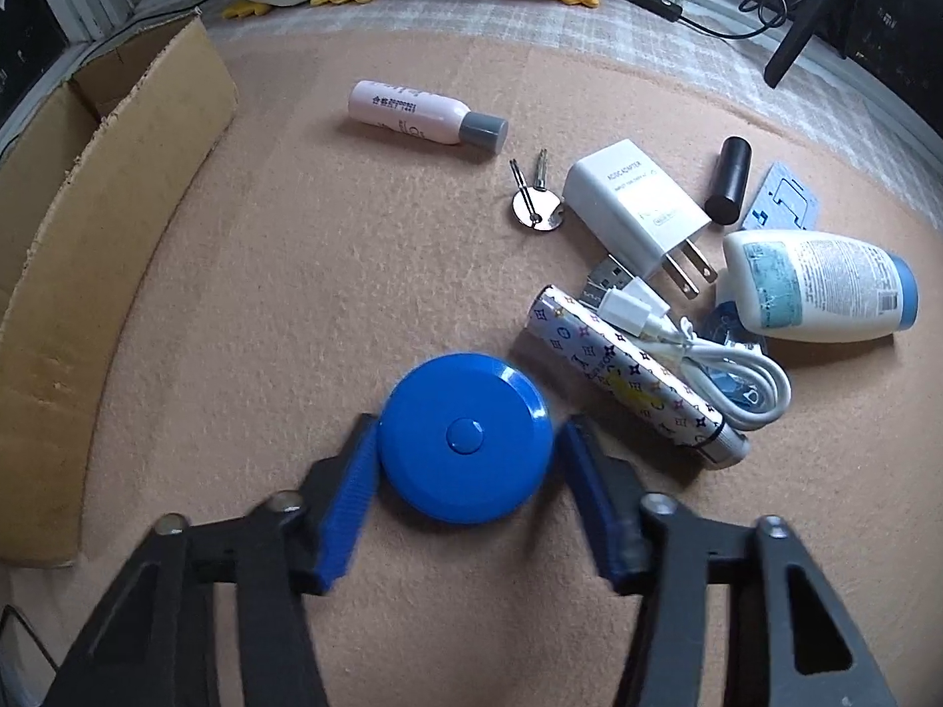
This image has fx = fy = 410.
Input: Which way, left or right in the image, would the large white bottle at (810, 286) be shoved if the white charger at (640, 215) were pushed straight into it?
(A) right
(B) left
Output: A
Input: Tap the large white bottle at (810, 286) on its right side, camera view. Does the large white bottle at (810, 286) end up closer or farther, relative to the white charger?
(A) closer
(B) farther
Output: A
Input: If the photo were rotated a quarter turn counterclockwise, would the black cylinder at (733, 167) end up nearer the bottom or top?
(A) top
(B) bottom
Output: A
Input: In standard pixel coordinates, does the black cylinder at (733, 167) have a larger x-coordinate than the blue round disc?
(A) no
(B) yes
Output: B
